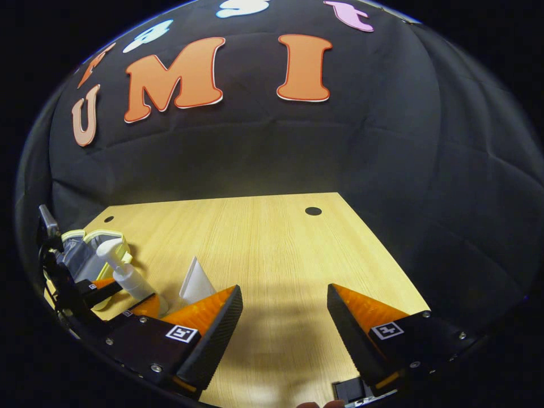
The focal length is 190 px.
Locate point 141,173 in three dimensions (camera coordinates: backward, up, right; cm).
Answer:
(-55.4, 13.3, -49.1)

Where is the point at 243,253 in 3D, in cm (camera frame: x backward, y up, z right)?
(-40.0, -12.7, -6.6)

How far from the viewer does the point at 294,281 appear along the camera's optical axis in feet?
1.033

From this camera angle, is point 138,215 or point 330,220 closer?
point 330,220

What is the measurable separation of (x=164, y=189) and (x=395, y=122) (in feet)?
2.839

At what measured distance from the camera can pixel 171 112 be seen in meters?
0.430

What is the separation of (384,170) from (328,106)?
1.009ft

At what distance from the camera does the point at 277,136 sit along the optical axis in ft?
1.707

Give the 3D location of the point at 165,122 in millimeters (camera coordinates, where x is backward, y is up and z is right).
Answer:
(-447, 293, -336)

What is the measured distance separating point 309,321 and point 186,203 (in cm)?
59.1

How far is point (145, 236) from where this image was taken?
0.465 meters

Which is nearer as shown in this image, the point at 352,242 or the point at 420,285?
the point at 352,242

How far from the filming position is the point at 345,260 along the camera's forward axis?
34.8 centimetres

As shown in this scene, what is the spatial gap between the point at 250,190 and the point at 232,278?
38.2cm

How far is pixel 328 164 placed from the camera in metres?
0.591

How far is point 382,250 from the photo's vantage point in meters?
0.358

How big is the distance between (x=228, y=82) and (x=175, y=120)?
0.205 meters

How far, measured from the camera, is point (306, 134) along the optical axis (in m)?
0.520

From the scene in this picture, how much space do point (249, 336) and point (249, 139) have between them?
21.73 inches

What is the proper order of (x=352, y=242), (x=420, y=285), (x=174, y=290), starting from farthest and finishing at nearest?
(x=420, y=285), (x=352, y=242), (x=174, y=290)

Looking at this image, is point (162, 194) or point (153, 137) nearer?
point (153, 137)

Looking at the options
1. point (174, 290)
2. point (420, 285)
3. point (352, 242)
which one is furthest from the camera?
point (420, 285)

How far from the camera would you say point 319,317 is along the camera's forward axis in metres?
0.236
